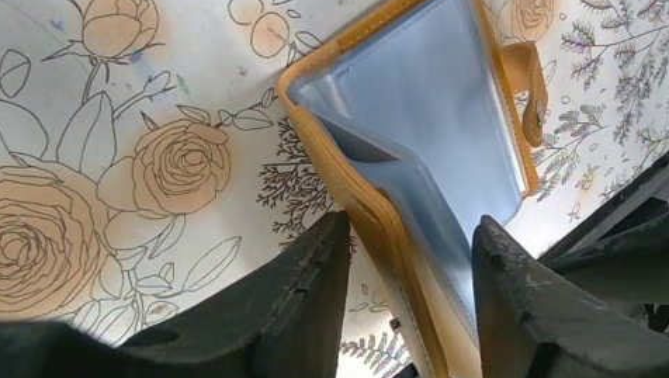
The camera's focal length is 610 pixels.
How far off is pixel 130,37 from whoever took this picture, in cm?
14.8cm
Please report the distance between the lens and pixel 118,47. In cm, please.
14.8cm
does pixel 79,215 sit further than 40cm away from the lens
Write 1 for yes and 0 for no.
0
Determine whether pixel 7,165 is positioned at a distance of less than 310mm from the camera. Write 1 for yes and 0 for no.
1
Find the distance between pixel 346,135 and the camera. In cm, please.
15.2cm
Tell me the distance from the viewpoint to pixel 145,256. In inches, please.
6.6in
